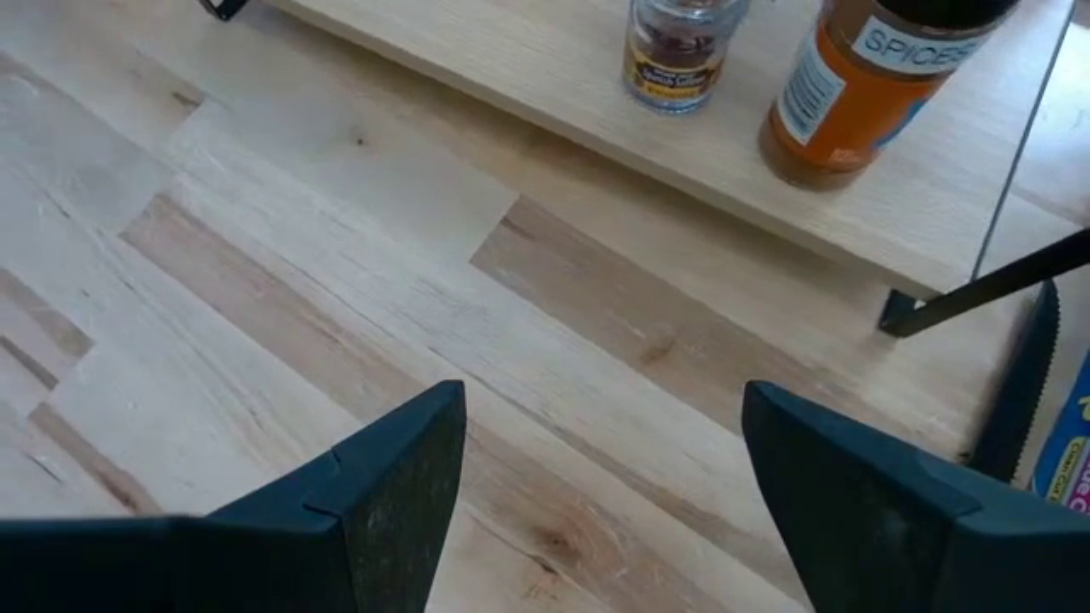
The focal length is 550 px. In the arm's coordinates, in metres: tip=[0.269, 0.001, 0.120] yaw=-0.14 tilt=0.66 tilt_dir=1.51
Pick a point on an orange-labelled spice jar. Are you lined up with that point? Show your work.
Orange-labelled spice jar: at (883, 50)
Where the gripper would land if lowered vertically: (599, 442)
Gap right in the picture ≈ 0.078 m
Gap up in the picture ≈ 0.100 m
Picture right, in the arm's axes = (cos(yaw), sin(yaw)) = (cos(-0.14), sin(-0.14)) = (0.990, -0.140)
Picture up, in the arm's axes = (-sin(yaw), cos(yaw)) = (0.140, 0.990)
Move = gap right × picture right + gap up × picture up = 0.078 × (0.990, -0.140) + 0.100 × (0.140, 0.990) = (0.091, 0.088) m
New position = tip + move = (0.269, 0.001) + (0.091, 0.088) = (0.360, 0.089) m
Distance to move = √(0.091² + 0.088²) = 0.127 m
Lined up (within 0.02 m)? 0.127 ≥ 0.02, so no
